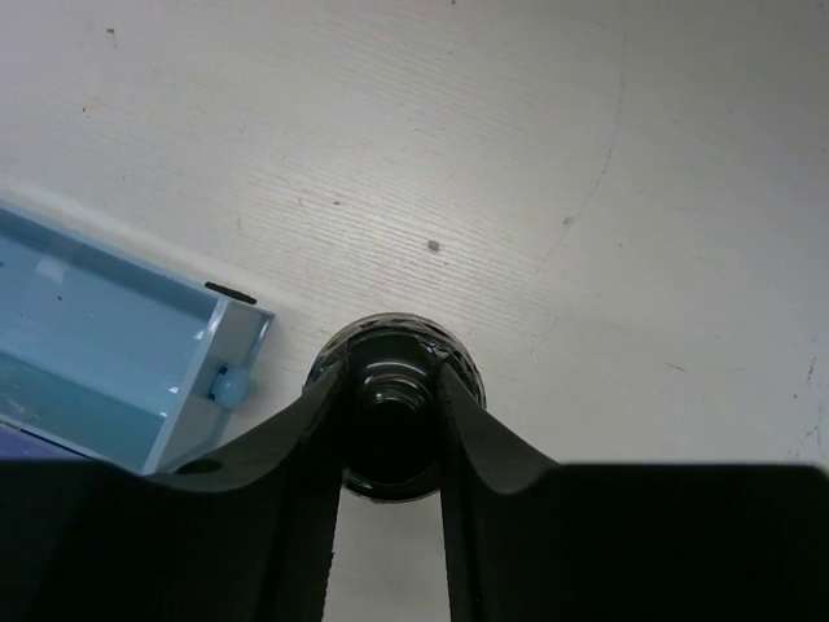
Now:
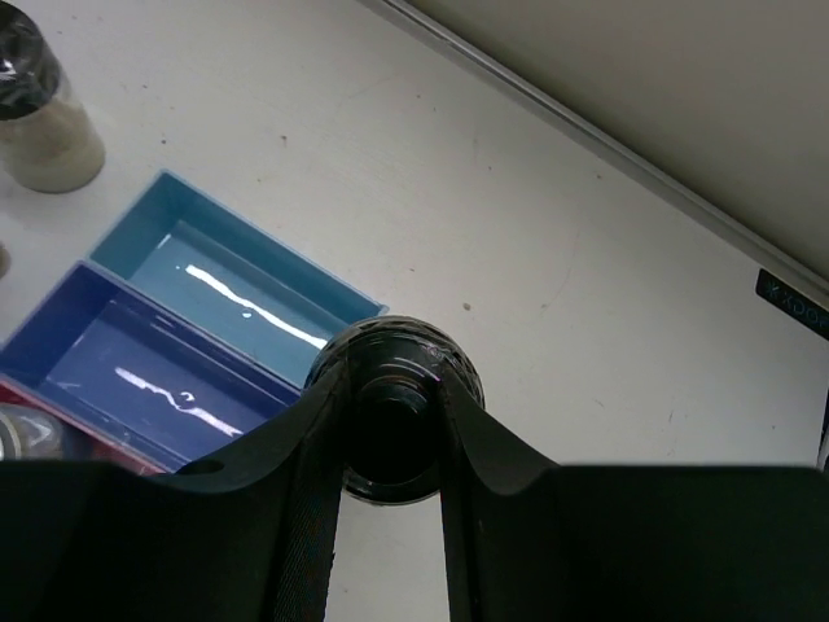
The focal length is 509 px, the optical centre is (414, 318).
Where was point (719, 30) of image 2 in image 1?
out of view
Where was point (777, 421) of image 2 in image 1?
out of view
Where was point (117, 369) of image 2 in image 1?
out of view
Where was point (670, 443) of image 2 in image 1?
[813, 417]
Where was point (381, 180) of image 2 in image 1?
[272, 66]
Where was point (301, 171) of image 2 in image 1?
[145, 80]
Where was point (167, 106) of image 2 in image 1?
out of view
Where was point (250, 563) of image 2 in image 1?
on the gripper
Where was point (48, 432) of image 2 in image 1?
out of view
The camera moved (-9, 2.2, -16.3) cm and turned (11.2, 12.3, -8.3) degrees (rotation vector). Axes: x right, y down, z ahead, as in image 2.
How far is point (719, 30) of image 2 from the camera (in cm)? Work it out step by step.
Match in image 1: out of view, so can't triangulate
Depth by eye ≈ 42.4 cm
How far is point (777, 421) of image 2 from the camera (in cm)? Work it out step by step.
Match in image 1: out of view, so can't triangulate
Depth by eye ≈ 49.3 cm
